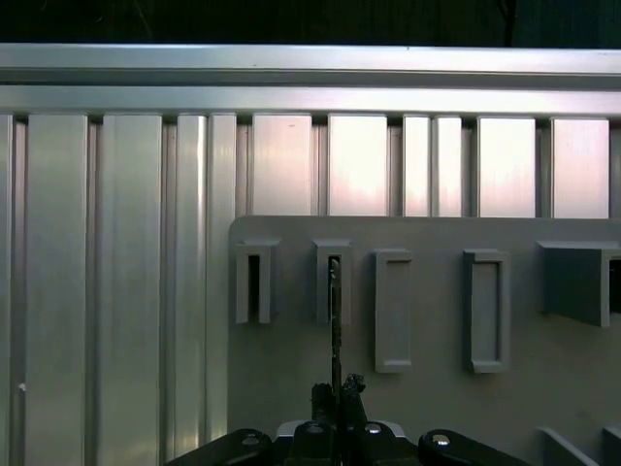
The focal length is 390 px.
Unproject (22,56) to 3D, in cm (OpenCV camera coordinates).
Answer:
(-15.0, -9.5, 19.9)

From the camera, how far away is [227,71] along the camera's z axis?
202 millimetres

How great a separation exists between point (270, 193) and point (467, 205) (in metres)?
0.105

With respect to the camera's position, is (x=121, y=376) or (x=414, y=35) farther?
(x=414, y=35)

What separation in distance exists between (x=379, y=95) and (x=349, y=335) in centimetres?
12.5

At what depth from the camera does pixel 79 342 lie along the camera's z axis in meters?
0.199

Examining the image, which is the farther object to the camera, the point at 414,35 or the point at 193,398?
the point at 414,35

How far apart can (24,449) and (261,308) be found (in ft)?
0.505

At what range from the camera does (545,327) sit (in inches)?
7.70

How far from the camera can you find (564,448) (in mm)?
178

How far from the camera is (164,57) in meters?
0.200

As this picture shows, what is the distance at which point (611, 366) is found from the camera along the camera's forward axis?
0.196m

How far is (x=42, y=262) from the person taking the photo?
0.655 feet

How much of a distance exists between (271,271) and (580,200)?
16.8 cm

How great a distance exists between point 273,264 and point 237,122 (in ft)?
0.268

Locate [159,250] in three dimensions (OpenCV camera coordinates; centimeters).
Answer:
(-7.8, 0.7, 20.0)

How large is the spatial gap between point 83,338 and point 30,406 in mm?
45

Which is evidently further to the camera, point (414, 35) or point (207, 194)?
point (414, 35)

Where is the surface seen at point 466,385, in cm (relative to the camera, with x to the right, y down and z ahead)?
(8.0, 7.5, 19.5)

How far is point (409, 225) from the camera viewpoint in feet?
0.639

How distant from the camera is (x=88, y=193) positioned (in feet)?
0.661
